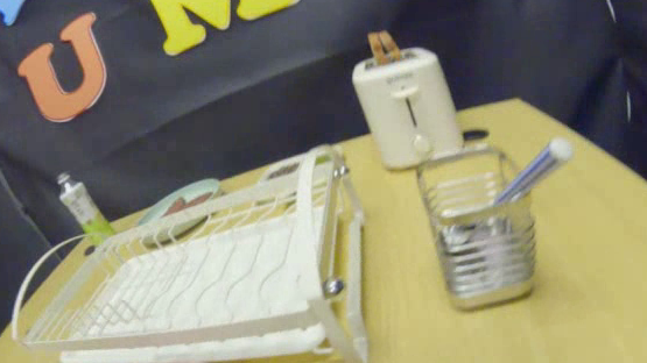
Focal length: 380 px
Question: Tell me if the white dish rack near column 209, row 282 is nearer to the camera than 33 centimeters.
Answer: no

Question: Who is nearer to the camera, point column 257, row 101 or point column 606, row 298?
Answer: point column 606, row 298

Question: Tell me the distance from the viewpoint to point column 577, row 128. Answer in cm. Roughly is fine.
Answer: 77 centimeters

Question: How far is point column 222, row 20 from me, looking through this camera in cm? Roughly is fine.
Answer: 74 centimeters

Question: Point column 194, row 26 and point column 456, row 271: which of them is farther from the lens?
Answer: point column 194, row 26

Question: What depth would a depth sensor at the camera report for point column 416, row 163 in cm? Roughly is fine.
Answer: 52 centimeters

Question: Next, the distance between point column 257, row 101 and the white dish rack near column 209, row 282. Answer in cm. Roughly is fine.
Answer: 53 centimeters

